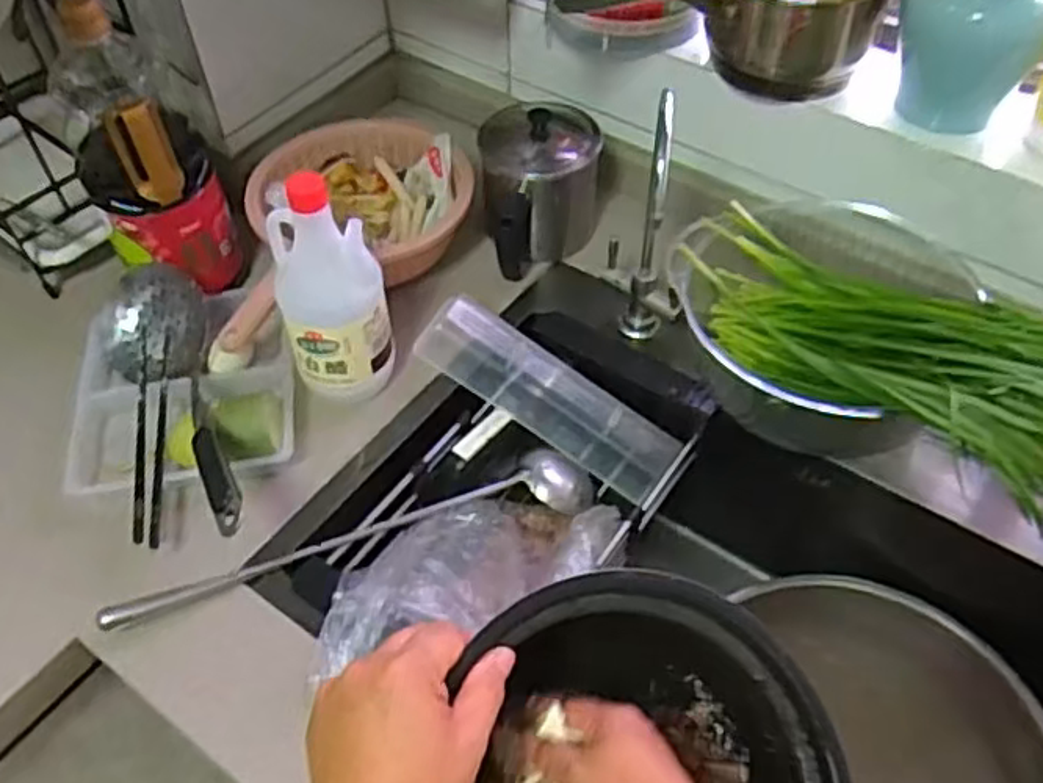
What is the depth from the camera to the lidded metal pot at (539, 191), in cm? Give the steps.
Edge pixels: (519, 102), (519, 280)
True size across the view ≈ 17.6 cm
Size in pixels = 280 − 102 = 178 px
Focal length ≈ 890 px
Distance from the camera = focal length × true size ÷ size in pixels = 890 × 17.6 ÷ 178 = 88.0 cm
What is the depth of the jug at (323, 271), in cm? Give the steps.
Edge pixels: (308, 170), (349, 399)
True size across the view ≈ 19.2 cm
Size in pixels = √((349 − 308)² + (399 − 170)²) = 233 px
Distance from the camera = focal length × true size ÷ size in pixels = 890 × 19.2 ÷ 233 = 73.3 cm
